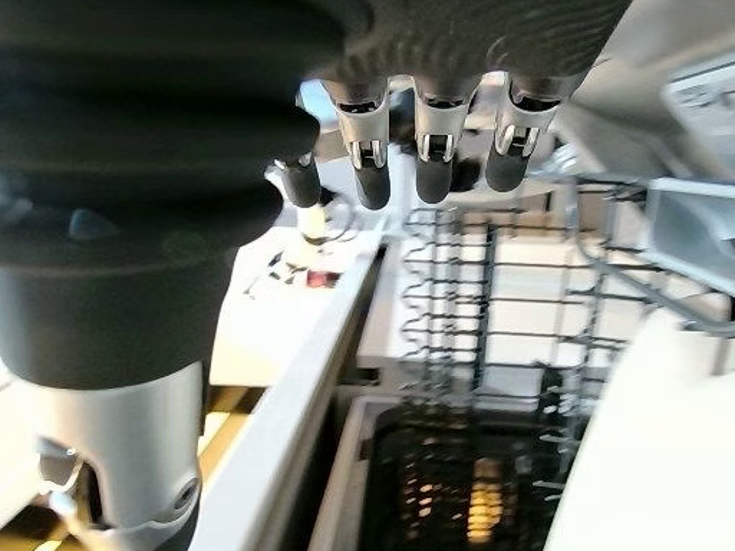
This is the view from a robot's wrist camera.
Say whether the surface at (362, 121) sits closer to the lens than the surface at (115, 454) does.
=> no
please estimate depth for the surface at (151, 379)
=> approximately 73 mm
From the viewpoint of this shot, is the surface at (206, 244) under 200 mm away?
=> yes
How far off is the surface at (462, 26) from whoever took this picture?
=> approximately 82 mm
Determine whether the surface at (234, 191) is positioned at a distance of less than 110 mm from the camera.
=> yes
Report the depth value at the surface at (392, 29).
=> approximately 82 mm
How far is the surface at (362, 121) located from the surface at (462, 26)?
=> approximately 73 mm
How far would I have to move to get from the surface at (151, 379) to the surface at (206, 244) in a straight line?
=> approximately 26 mm
